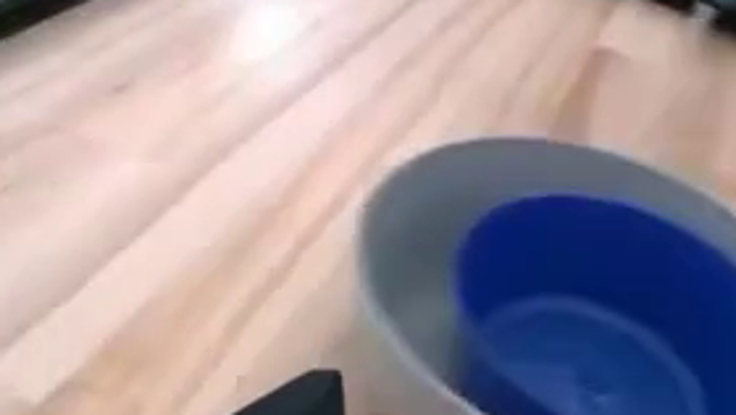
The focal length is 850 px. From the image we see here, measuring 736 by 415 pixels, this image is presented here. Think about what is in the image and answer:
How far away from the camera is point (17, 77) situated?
0.417 metres

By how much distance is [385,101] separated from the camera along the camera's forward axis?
1.484 feet

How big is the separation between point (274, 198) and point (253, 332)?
7.9cm

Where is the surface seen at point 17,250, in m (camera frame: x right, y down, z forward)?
(-0.124, 0.016, 0.327)

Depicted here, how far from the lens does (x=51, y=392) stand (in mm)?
279

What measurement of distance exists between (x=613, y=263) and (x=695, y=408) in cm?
6.3

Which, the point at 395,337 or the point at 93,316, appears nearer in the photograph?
the point at 395,337

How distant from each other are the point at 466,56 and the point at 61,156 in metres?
0.239

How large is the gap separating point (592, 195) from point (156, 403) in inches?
6.73

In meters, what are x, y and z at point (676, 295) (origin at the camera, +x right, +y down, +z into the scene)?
(0.119, 0.034, 0.314)

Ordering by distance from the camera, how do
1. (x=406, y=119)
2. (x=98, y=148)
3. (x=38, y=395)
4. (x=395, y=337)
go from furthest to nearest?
(x=406, y=119) > (x=98, y=148) > (x=38, y=395) > (x=395, y=337)

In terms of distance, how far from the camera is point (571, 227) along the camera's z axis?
0.320m

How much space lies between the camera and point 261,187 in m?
0.378

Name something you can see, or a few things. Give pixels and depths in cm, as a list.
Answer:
- dark blue bowl [619, 327]: 32.6 cm

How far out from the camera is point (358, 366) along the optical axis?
303 millimetres

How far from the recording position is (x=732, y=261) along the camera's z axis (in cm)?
30.1

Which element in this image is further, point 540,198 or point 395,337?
point 540,198

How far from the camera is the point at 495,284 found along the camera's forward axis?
31.6 centimetres
